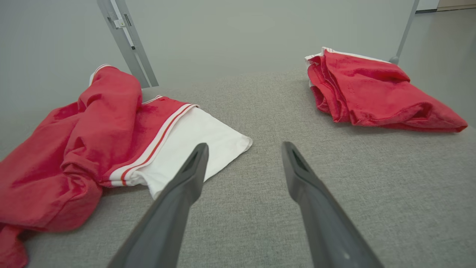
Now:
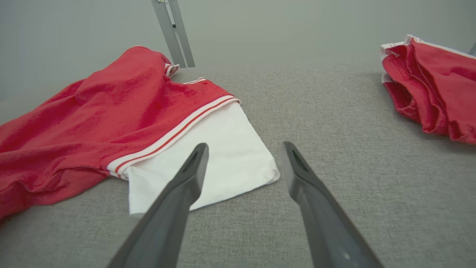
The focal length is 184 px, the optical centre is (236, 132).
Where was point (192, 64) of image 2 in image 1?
[156, 83]
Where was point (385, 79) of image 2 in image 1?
[311, 84]
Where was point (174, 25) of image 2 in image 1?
[133, 47]
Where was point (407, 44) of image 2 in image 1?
[322, 55]
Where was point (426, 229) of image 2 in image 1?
[331, 193]
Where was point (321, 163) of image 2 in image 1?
[255, 155]
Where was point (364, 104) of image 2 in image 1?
[293, 106]
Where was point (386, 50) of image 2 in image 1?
[309, 60]
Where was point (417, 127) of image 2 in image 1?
[331, 119]
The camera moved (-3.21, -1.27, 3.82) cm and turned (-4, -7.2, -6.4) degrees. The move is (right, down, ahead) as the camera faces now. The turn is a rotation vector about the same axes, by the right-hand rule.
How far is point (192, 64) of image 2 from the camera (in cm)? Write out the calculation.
Match in image 1: (156, 83)
Lens distortion: small
Without the rotation = (156, 83) rotated by (4, 7.2, 6.4) degrees = (187, 64)
Shift in x = 187 − 192 = -5 px, too small to triangulate
Depth by eye ≈ 70.8 cm
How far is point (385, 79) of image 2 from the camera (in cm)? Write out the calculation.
Match in image 1: (311, 84)
Lens distortion: too large to triangulate
Depth by eye ≈ 24.7 cm
